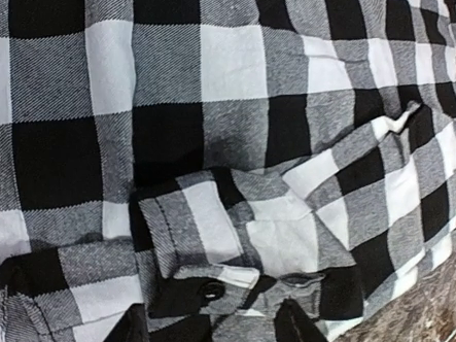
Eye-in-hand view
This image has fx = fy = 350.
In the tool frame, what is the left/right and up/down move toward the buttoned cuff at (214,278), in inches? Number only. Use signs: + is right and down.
0.1, 1.4
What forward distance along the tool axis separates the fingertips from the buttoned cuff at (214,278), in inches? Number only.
1.9
